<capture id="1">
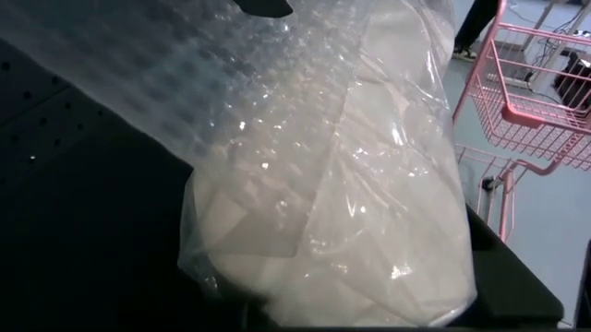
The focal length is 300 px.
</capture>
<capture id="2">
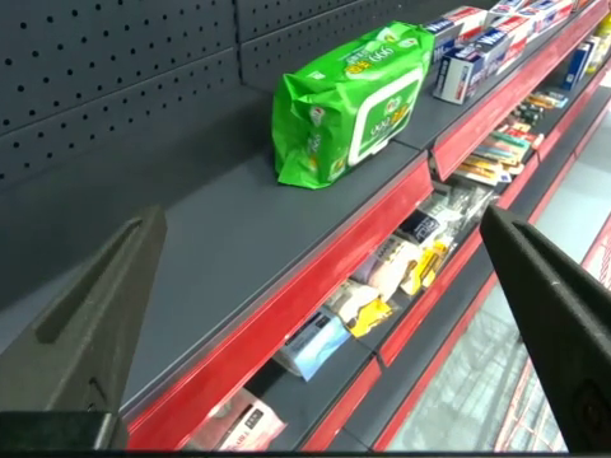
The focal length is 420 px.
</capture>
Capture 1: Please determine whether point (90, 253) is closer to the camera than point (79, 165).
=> yes
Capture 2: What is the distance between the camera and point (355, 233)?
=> 38.8cm
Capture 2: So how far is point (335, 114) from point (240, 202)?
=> 12.2cm
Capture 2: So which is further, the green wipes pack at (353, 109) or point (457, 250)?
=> point (457, 250)
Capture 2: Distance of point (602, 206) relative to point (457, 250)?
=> 131.3cm
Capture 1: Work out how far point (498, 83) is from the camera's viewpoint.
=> 87.5cm
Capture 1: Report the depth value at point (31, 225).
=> 23.1cm
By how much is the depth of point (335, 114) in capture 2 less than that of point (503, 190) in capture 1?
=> 100.0cm
